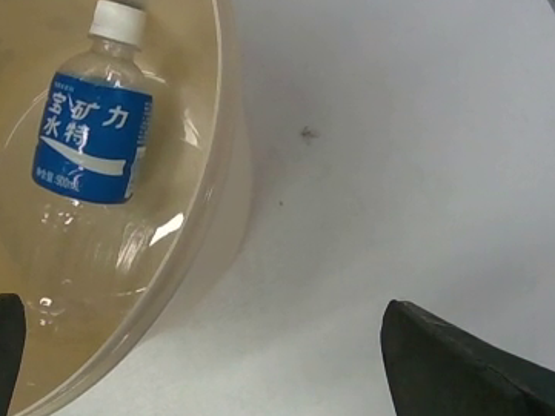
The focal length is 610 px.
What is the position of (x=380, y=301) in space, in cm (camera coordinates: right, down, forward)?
(6.7, 6.2, 40.5)

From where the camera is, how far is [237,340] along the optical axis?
0.408 meters

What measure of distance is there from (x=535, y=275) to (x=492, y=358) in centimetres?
32.2

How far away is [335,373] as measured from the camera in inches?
15.82

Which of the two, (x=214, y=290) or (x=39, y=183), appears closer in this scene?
(x=39, y=183)

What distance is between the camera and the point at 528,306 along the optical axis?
0.399 m

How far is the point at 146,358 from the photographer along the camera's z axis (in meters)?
0.410

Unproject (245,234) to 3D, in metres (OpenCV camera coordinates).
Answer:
(-0.023, 0.018, 0.415)

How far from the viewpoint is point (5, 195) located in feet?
1.389

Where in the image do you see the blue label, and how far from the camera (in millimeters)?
(91, 161), 337 millimeters

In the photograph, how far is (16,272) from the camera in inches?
16.33

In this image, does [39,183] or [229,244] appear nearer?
[39,183]

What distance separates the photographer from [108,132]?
1.106 feet

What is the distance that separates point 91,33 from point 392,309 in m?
0.269

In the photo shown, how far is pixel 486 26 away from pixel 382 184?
0.125m

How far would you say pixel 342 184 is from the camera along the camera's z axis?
0.414m

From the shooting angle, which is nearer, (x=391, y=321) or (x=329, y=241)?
(x=391, y=321)

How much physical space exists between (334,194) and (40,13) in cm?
21.9
